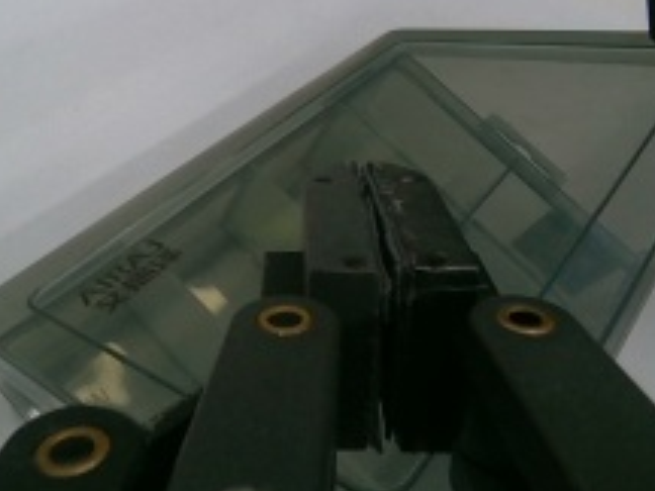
Prompt: How far from the camera would you say the spot at [174, 92] is?
Options: 272mm | 486mm | 871mm | 1561mm
Response: 272mm

Prompt: What's the depth to the spot at [365, 337]?
Options: 152mm | 80mm
Response: 80mm

Prompt: Does the spot at [77, 40] or the spot at [347, 195] sit farther from the camera?
Options: the spot at [347, 195] | the spot at [77, 40]
Response: the spot at [77, 40]

Prompt: Which has the lower depth value, the spot at [389, 277] or the spot at [153, 1]?
Options: the spot at [389, 277] | the spot at [153, 1]
Response: the spot at [389, 277]

